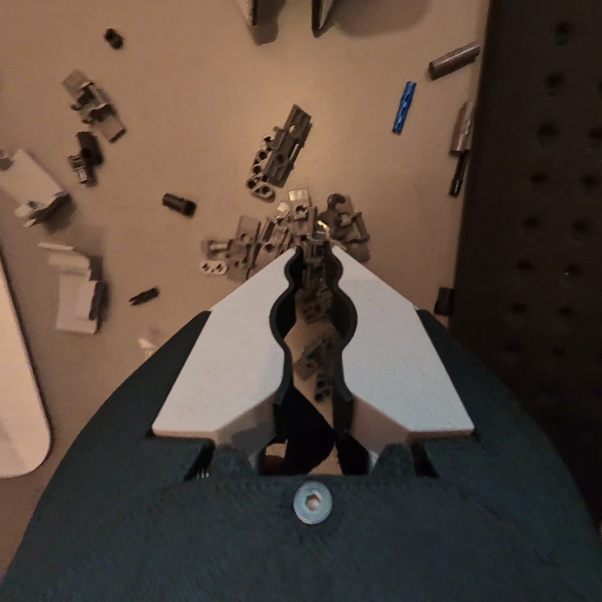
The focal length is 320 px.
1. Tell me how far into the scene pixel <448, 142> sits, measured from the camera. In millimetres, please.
163 millimetres
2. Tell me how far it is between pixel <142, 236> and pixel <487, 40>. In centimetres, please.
21.3 centimetres
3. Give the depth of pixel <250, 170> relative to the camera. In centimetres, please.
17.5 centimetres
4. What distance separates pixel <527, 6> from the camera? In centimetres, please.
13.1 centimetres
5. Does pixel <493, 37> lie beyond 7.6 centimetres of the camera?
Yes
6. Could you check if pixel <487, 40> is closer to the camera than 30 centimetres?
Yes
